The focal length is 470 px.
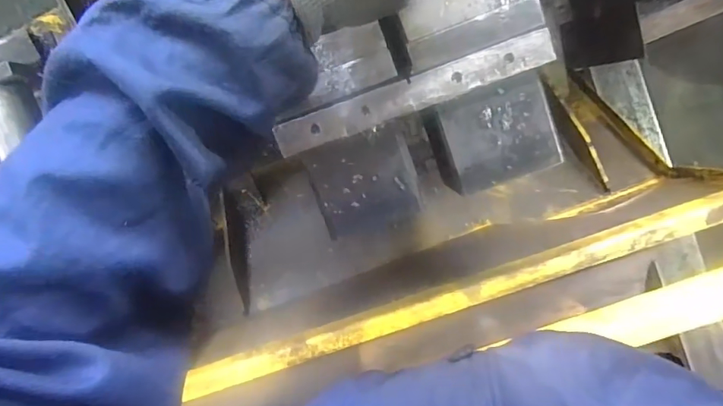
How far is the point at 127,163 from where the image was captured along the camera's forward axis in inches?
7.99

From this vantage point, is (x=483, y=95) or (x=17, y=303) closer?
(x=17, y=303)

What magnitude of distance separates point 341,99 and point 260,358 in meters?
0.301

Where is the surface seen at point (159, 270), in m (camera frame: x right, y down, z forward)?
(-0.102, 0.034, 0.233)

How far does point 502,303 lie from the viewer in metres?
0.474

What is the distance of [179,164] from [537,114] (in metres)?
0.311

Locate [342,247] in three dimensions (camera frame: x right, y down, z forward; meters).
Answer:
(-0.030, 0.069, 0.732)

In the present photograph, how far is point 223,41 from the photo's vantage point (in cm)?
19.9

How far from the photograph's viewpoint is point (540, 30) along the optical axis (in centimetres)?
38.0

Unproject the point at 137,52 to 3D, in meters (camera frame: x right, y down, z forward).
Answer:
(-0.095, -0.064, 0.192)

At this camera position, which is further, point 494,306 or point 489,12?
point 494,306

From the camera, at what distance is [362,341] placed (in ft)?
1.642

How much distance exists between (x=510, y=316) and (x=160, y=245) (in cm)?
34.1

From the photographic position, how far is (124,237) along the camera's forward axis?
211 mm

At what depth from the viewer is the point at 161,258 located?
23.0 cm

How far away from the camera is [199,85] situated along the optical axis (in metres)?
0.203

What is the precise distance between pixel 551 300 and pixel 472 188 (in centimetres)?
14.0

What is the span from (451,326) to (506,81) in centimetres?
23.8

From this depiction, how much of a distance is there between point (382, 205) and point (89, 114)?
265 mm

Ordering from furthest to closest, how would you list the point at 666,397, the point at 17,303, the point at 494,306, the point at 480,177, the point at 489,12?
the point at 494,306
the point at 480,177
the point at 489,12
the point at 666,397
the point at 17,303

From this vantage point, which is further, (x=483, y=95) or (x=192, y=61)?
(x=483, y=95)

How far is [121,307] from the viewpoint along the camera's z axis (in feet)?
0.753

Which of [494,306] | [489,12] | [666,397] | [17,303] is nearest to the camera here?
[17,303]
